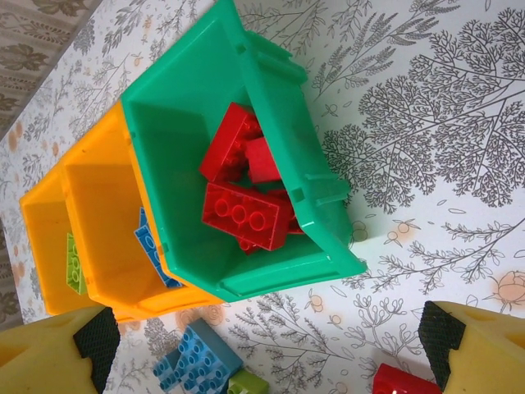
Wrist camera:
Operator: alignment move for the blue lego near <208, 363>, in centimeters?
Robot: left 5.3; down 19.9
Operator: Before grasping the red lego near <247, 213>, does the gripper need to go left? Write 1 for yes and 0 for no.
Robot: 1
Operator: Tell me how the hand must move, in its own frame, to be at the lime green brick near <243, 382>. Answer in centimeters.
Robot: left 2.0; down 20.2; forward 12.1
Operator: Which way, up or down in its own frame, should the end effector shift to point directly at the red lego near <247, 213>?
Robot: down
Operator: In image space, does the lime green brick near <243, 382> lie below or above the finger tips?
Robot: below
